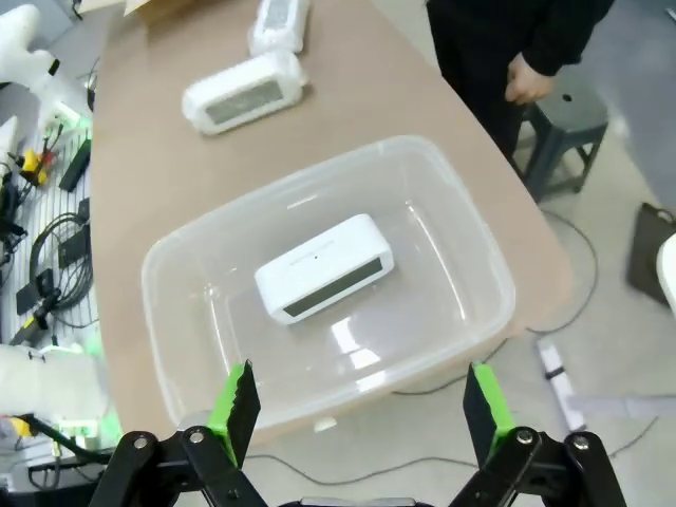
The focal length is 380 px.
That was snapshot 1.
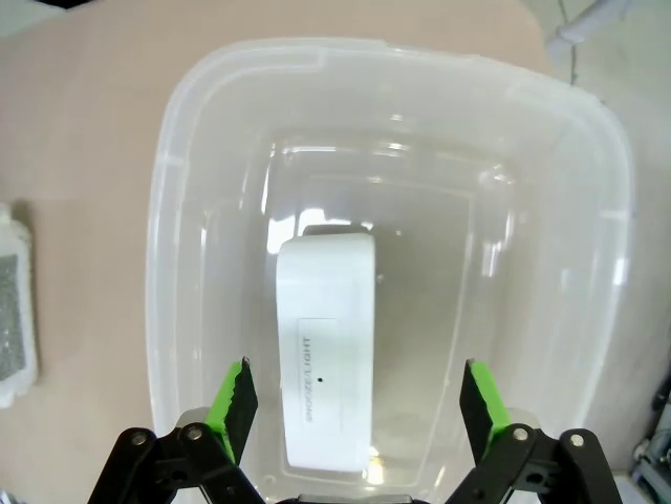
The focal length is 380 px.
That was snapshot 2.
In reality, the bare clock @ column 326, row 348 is 4.6 centimetres wide.
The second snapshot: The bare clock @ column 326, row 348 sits 18.3 centimetres from the camera.
